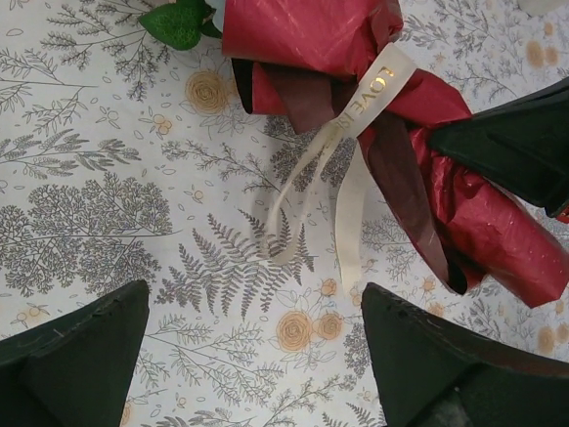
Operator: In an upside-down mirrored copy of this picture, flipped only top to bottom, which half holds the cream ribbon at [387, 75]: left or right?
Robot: right
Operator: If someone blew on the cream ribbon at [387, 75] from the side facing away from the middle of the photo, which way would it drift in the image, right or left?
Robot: left
